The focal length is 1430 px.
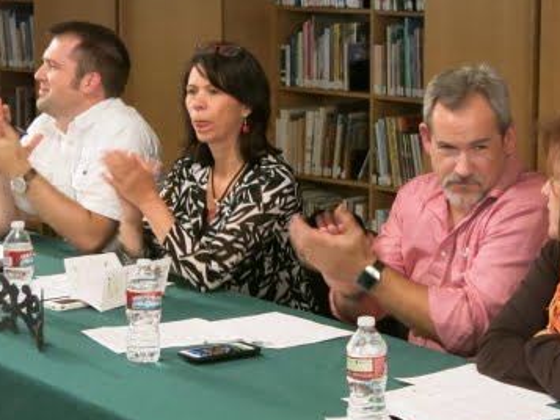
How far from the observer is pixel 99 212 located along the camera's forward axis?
402 cm

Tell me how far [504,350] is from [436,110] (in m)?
0.71

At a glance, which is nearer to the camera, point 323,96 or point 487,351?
point 487,351

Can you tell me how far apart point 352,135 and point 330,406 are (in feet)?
11.6

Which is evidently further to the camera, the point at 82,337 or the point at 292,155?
the point at 292,155

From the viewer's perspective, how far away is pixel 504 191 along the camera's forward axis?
10.3 ft

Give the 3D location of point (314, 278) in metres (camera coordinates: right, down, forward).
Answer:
(0.09, 0.17, 3.64)

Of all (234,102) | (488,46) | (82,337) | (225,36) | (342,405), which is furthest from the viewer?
(225,36)

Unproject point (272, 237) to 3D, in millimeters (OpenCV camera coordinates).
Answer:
(-20, 69, 3594)

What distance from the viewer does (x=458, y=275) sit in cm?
319

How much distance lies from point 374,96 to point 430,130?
8.65 ft

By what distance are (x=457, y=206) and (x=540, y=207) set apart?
21cm

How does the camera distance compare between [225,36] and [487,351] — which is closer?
[487,351]

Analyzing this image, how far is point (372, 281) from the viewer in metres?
3.04

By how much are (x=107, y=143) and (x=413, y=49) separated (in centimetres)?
180

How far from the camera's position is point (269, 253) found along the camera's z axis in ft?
11.9

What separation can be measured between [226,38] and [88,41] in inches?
66.0

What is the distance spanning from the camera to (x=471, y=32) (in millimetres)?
4936

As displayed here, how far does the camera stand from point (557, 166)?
2659mm

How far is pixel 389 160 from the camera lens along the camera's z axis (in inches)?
228

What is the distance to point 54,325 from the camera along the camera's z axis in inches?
124

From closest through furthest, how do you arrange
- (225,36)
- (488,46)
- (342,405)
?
(342,405) → (488,46) → (225,36)

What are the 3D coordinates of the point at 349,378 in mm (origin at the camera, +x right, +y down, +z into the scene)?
(114, 277, 2351)
